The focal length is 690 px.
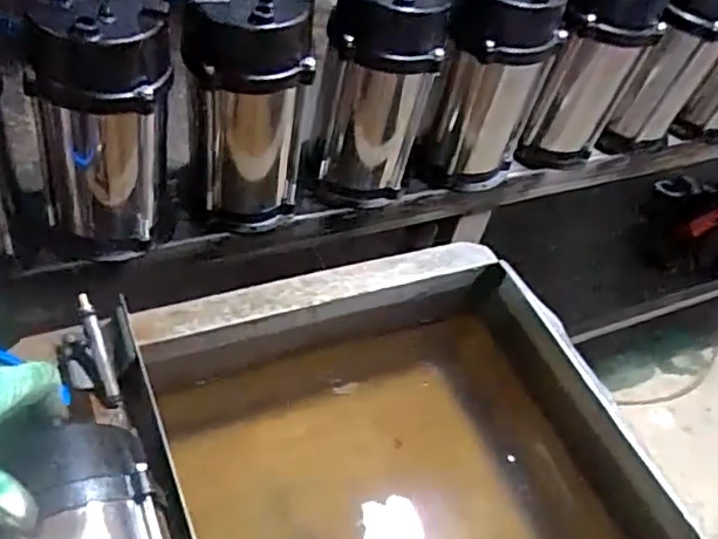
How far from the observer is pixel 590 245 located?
2.075 meters

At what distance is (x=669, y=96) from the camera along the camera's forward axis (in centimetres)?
91.9

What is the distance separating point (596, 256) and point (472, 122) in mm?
1389

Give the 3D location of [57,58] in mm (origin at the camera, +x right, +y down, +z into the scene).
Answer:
(-244, -171, 547)

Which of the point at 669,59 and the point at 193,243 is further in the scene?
the point at 669,59

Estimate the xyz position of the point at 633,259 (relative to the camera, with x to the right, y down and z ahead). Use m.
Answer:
(0.796, -0.029, 2.053)

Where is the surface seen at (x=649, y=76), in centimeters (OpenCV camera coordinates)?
(36.3, -24.1, 88.7)

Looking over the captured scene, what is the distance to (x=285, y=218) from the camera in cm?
78.5

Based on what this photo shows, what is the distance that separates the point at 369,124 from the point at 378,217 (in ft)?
0.420

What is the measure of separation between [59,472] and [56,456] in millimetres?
15

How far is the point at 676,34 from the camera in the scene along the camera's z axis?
2.747 ft

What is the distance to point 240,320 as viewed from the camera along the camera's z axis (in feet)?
2.256

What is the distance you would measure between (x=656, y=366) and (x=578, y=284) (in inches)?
15.79

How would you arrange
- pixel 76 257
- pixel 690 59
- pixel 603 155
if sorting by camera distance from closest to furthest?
pixel 76 257, pixel 690 59, pixel 603 155

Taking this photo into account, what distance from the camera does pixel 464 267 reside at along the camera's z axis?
79.5 cm

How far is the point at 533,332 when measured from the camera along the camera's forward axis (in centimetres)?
76.3

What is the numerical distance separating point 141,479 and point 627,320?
134.6cm

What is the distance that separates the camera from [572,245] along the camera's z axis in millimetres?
2077

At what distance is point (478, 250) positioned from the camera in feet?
2.681

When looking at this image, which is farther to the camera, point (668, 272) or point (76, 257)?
point (668, 272)

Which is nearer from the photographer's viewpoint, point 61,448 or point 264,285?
point 61,448

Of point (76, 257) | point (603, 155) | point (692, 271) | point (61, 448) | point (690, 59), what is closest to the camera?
point (61, 448)

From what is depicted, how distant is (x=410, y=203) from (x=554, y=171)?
22.1cm
